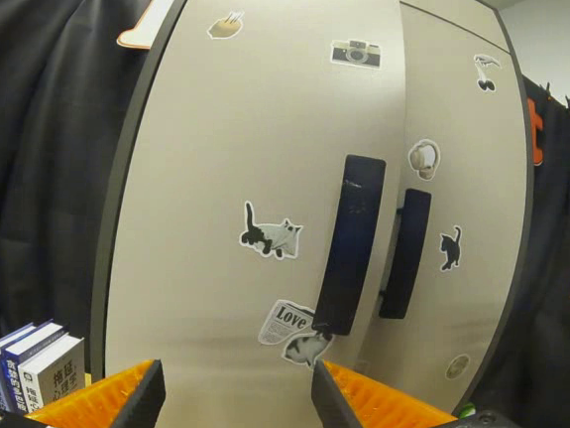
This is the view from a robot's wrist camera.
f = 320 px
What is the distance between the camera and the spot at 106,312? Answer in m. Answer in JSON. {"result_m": 0.275}
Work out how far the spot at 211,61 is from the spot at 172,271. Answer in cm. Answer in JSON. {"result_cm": 24.6}
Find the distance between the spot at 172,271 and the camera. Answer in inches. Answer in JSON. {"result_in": 10.9}
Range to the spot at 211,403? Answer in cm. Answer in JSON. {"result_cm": 26.8}
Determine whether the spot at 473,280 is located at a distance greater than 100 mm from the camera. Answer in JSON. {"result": true}
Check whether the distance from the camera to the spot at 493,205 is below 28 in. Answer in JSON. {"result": true}
